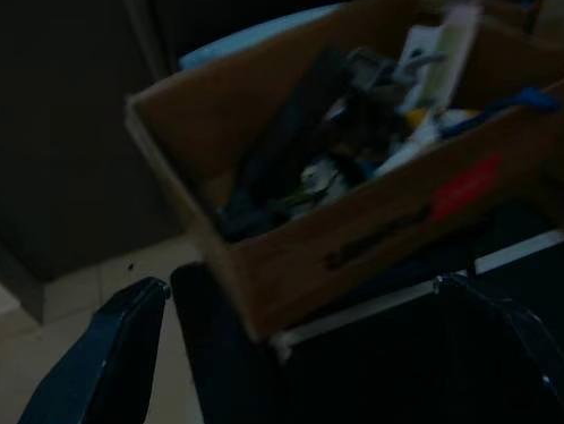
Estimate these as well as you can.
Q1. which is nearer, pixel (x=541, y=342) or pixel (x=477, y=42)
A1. pixel (x=541, y=342)

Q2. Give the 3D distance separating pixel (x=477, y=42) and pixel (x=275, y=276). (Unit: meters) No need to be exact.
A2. 0.43

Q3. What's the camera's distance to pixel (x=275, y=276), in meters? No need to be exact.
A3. 0.43

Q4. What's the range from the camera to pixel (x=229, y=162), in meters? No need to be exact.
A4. 0.72

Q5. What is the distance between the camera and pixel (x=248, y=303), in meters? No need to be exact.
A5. 0.44

